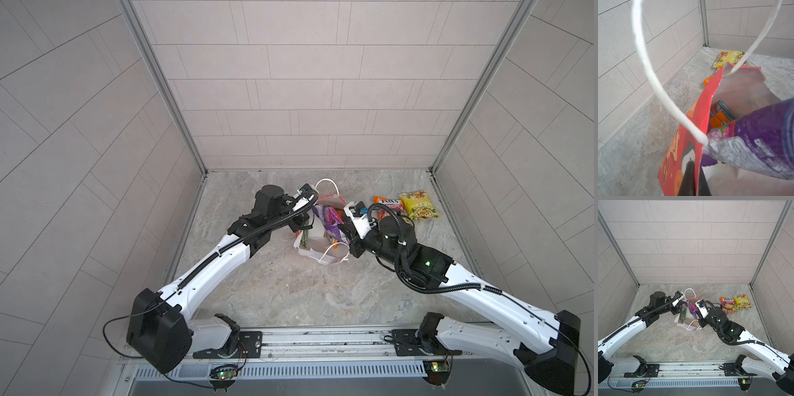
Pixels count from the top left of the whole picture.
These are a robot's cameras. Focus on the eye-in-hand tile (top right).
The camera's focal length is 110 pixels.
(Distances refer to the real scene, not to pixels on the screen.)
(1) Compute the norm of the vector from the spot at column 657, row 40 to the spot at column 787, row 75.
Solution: 59.1cm.
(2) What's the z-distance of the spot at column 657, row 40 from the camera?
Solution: 52.3cm.
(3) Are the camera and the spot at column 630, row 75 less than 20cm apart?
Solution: No.
